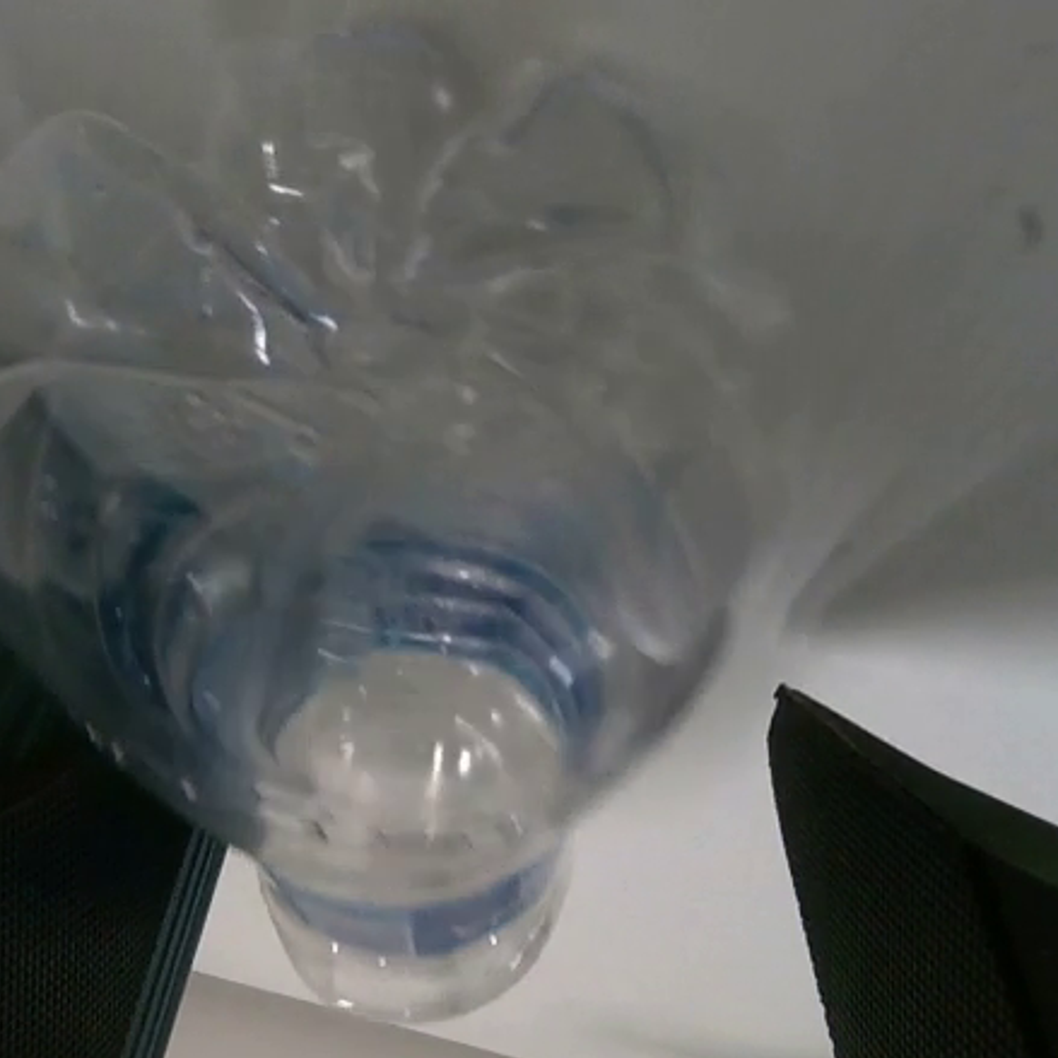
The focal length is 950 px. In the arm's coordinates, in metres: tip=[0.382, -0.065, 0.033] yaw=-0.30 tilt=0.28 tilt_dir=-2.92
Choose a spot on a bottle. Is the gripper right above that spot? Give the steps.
Bottle: at (222, 343)
Where the gripper would land: (516, 582)
Error right in the image ≈ -0.032 m
Error up in the image ≈ 0.058 m
Image right, in the arm's axes = (cos(yaw), sin(yaw)) = (cos(-0.30), sin(-0.30)) = (0.955, -0.296)
Image up, in the arm's axes = (-sin(yaw), cos(yaw)) = (0.296, 0.955)
Move = error right × image right + error up × image up = -0.032 × (0.955, -0.296) + 0.058 × (0.296, 0.955) = (-0.013, 0.065) m
Target = tip + move = (0.382, -0.065) + (-0.013, 0.065) = (0.369, 0.000) m
Distance to move = √((-0.013)² + 0.065²) = 0.066 m
Lined up (within 0.02 m)? 0.066 ≥ 0.02, so no
